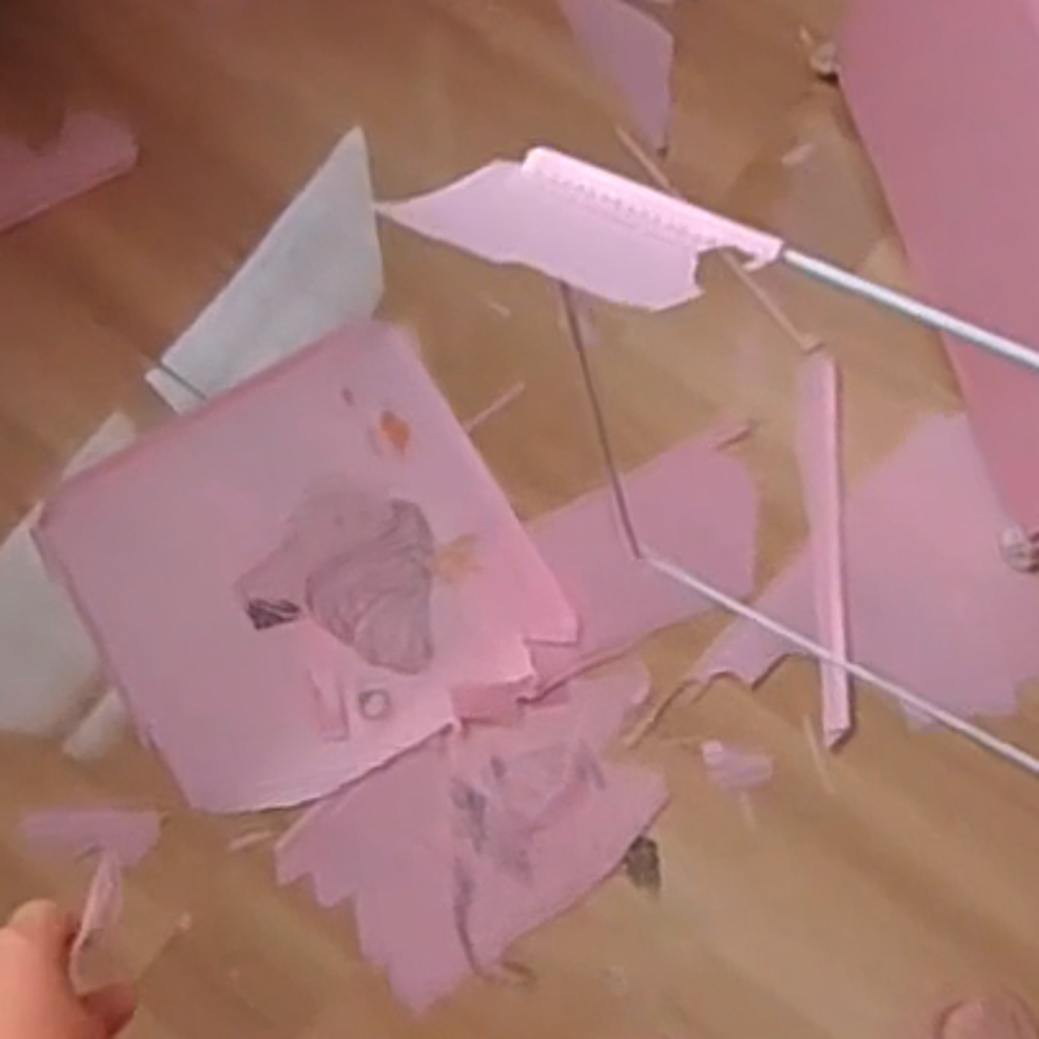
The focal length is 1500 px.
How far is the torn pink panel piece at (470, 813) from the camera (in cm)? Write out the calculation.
Endpoints: (280, 878), (646, 675)
Real size ~ 32.6 cm
Size in the image = sqrt((646 - 280)**2 + (878 - 675)**2) = 419 px
Distance from the camera = focal length * real size / size in the image = 1500 * 32.6 / 419 = 116.7 cm
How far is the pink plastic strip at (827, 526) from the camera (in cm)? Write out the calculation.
Endpoints: (815, 352), (832, 748)
Real size ~ 32.3 cm
Size in the image = sqrt((832 - 815)**2 + (748 - 352)**2) = 396 px
Distance from the camera = focal length * real size / size in the image = 1500 * 32.3 / 396 = 122.3 cm
